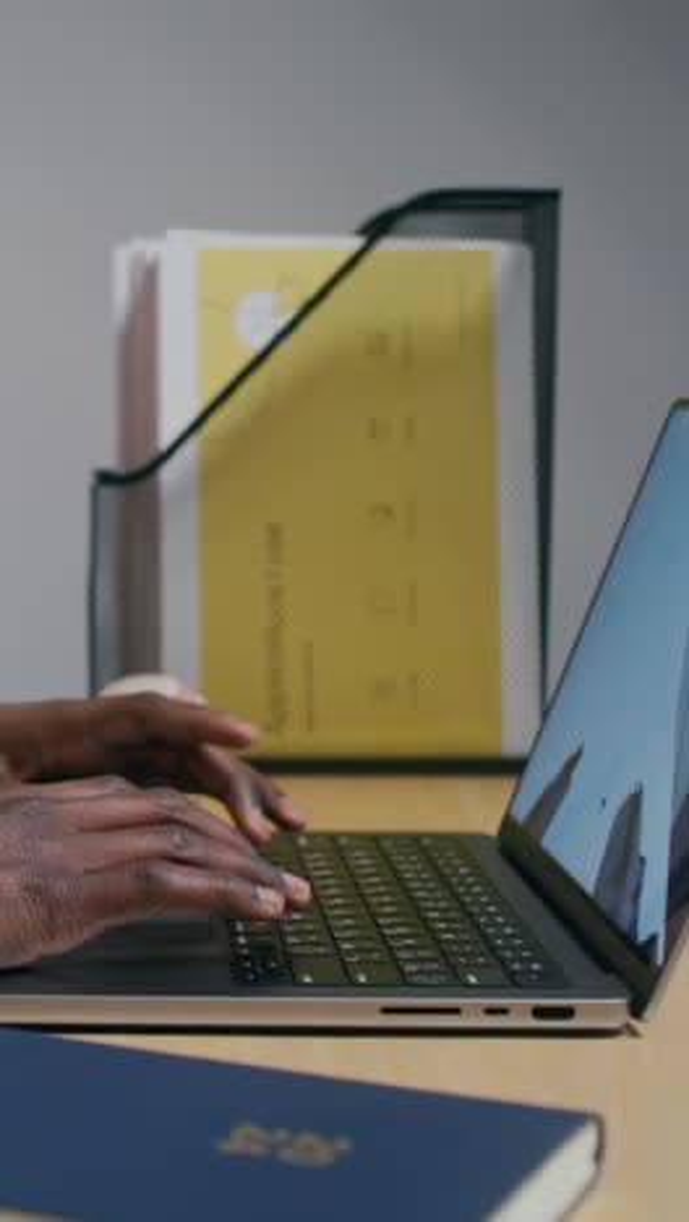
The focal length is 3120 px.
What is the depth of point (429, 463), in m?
1.699
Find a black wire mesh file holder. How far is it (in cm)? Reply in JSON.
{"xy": [374, 231], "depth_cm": 171.5}
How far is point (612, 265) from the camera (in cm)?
206.9
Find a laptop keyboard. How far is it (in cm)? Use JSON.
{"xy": [390, 920], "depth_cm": 125.9}
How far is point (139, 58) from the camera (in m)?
2.062
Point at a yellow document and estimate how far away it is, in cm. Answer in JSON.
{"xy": [353, 505], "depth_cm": 169.4}
